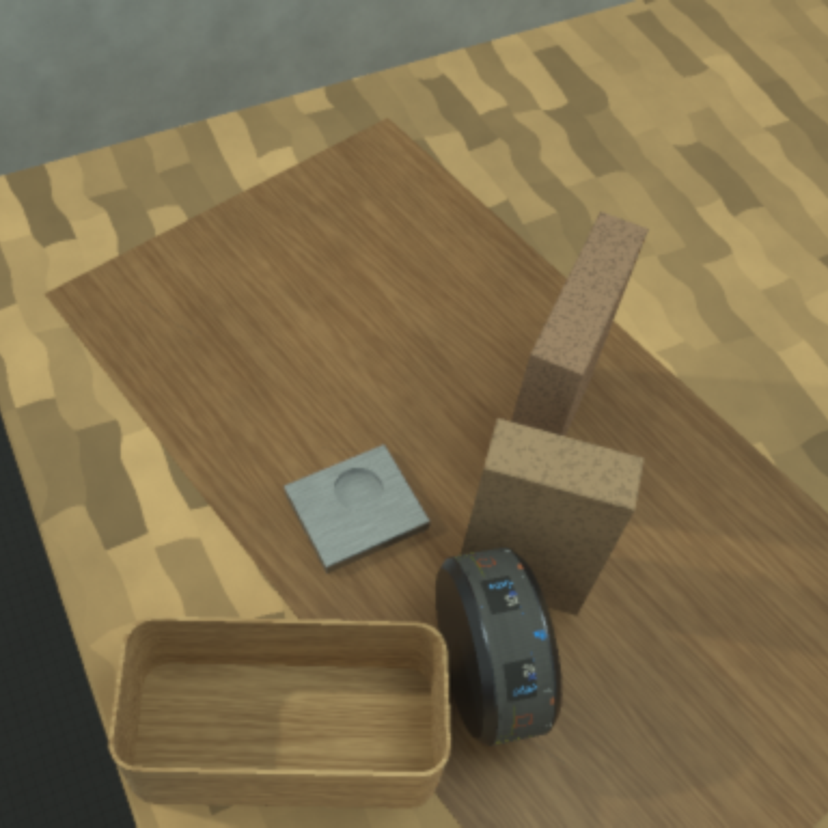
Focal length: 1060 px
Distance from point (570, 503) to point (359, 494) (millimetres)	147
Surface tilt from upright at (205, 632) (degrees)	0
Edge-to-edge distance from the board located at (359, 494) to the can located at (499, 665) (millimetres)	44
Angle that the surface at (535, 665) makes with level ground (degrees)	34
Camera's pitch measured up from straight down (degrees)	33
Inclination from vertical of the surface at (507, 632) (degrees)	77
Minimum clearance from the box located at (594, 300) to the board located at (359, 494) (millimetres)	40
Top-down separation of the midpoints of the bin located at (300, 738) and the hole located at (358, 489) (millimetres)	131
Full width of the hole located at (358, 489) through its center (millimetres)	26
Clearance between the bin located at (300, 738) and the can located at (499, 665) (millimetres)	7
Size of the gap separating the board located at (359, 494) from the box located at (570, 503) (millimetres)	20
